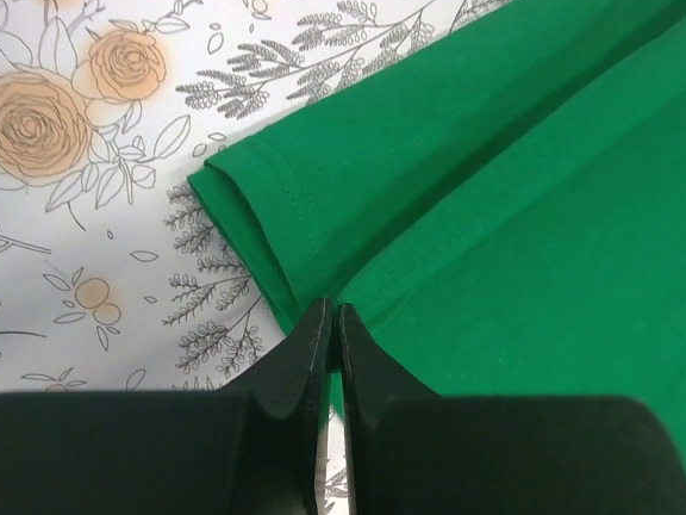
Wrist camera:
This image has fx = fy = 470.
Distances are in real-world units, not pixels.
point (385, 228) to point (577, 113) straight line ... 10.5 centimeters
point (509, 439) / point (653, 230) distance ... 27.1 centimeters
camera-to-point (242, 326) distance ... 19.6 centimeters
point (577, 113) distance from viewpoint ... 21.1 centimeters
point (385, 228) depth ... 19.2 centimeters
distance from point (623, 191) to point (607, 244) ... 2.9 centimeters
